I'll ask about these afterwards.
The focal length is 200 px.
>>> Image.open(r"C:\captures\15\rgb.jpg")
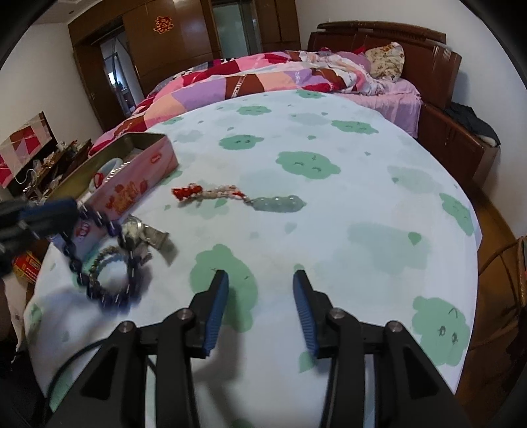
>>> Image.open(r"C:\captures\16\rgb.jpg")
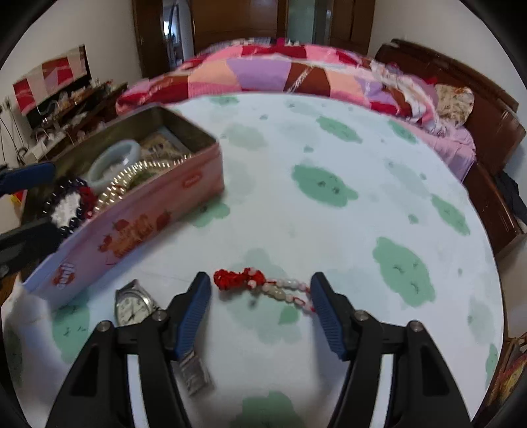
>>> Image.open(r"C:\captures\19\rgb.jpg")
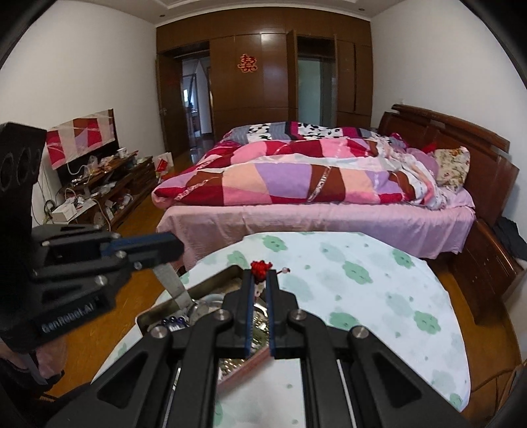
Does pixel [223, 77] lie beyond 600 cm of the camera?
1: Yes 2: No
2
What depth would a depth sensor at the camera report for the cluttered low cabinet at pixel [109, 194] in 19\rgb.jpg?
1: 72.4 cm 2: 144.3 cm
2
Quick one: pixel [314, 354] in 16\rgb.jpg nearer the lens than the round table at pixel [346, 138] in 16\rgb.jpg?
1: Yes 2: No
1
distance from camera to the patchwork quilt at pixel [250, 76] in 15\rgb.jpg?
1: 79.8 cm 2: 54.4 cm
1
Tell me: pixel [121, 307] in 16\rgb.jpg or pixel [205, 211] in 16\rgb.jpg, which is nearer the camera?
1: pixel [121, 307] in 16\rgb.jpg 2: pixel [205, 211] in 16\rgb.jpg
1
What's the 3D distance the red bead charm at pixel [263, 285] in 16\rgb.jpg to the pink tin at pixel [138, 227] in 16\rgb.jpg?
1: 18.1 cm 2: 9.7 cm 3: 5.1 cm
2
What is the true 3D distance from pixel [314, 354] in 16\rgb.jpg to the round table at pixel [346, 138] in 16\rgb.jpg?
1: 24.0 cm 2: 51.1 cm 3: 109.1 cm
1
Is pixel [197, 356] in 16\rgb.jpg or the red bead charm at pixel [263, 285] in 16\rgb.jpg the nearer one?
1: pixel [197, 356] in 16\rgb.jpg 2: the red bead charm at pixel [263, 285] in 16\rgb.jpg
1
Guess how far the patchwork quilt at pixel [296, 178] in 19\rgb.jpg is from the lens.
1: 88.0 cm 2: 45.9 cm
1
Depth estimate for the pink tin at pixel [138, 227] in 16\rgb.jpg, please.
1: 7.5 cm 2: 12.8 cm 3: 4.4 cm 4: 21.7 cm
2
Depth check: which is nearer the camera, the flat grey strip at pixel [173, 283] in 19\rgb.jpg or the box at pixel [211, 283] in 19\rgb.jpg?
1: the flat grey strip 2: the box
1
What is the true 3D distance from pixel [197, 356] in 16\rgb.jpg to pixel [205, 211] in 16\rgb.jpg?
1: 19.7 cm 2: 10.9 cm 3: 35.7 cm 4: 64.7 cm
2
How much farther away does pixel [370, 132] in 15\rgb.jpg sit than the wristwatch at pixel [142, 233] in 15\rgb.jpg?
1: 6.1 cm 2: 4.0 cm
1
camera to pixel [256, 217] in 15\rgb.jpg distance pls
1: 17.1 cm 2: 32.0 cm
1
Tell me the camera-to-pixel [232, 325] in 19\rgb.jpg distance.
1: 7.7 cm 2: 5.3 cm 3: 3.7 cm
1
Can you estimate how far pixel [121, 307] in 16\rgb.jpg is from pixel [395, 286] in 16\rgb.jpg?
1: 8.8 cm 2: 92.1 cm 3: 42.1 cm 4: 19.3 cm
4
